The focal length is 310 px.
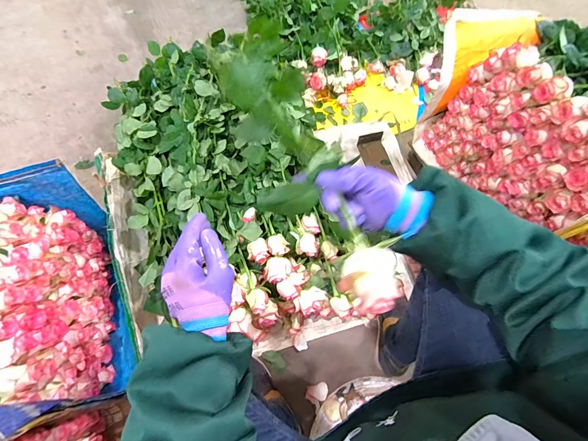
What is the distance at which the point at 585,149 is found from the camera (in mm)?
562

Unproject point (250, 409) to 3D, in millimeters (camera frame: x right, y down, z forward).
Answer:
(-55, 241, 410)

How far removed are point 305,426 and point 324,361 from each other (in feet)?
0.48

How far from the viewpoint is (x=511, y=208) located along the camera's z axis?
737mm

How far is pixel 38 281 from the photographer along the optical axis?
1.891 ft

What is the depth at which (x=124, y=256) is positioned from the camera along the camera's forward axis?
30.72 inches

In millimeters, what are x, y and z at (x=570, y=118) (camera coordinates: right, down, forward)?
(518, -191, 568)

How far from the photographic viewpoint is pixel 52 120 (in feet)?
3.62

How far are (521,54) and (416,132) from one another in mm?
324

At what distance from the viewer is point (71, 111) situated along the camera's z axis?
1.13m

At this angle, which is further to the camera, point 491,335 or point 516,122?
point 516,122

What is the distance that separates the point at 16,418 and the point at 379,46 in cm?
146.7

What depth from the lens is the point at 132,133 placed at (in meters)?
0.88

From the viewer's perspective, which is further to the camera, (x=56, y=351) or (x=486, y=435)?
(x=56, y=351)

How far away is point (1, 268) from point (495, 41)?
1.15 meters

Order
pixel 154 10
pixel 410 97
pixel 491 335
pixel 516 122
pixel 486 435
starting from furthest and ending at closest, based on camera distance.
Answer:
pixel 154 10 > pixel 410 97 > pixel 516 122 > pixel 491 335 > pixel 486 435

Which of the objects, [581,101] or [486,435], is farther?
[581,101]

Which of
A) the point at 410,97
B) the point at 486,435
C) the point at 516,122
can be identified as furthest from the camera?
the point at 410,97

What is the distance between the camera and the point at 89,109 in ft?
3.72

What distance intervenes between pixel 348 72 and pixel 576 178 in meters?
0.80

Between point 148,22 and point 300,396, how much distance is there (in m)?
1.60

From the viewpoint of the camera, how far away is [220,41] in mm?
959

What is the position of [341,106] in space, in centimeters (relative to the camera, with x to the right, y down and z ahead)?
(17.9, -42.3, 112.6)
